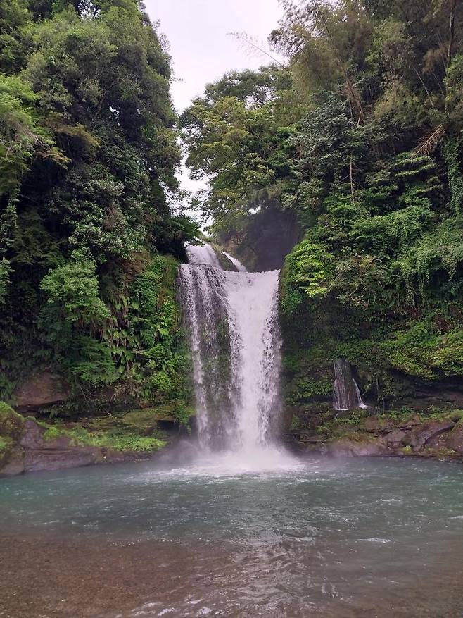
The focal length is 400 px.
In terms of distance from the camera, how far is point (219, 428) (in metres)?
15.0

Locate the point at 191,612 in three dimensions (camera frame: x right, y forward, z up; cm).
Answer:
(-42, 430, -323)

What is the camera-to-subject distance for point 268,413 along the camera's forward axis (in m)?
15.1

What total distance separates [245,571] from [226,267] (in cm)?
2050

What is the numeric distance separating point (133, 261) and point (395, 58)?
1353 cm

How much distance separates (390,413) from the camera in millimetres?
14219

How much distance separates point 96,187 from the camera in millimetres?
14945

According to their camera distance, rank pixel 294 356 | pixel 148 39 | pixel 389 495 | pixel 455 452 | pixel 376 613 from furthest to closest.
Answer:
pixel 148 39, pixel 294 356, pixel 455 452, pixel 389 495, pixel 376 613

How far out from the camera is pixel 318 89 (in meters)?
19.6

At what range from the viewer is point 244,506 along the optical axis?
8.20 metres

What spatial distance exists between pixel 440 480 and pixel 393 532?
13.7 feet

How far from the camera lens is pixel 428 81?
16672 mm

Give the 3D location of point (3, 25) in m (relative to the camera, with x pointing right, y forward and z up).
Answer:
(-9.09, 16.16, 11.30)

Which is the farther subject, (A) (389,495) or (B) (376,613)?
(A) (389,495)

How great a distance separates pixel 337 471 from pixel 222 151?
16.5 meters

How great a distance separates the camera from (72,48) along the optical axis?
15164mm

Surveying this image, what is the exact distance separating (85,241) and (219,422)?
8.08 metres

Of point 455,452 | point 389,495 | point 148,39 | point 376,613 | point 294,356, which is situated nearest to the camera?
point 376,613

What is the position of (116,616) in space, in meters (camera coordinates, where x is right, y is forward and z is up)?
(-1.20, 4.23, -3.22)

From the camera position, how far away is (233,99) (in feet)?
72.8

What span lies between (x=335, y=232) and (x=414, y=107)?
21.4 ft

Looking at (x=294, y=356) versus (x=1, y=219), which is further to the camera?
(x=294, y=356)

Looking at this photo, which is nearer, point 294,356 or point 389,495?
point 389,495
